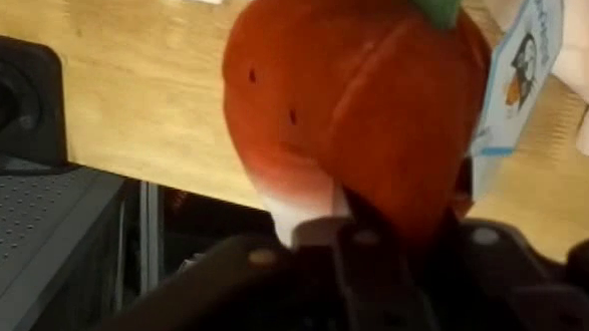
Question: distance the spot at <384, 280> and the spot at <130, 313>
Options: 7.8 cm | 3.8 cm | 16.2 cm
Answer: 3.8 cm

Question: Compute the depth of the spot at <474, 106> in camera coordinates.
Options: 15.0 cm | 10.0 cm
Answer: 15.0 cm

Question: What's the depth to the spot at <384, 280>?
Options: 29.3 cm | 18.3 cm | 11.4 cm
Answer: 11.4 cm

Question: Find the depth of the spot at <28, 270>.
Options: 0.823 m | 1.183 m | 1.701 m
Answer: 1.183 m

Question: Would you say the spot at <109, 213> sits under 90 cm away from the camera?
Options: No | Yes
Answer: No

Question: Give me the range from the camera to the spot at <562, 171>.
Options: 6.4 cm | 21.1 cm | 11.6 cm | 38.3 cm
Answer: 38.3 cm

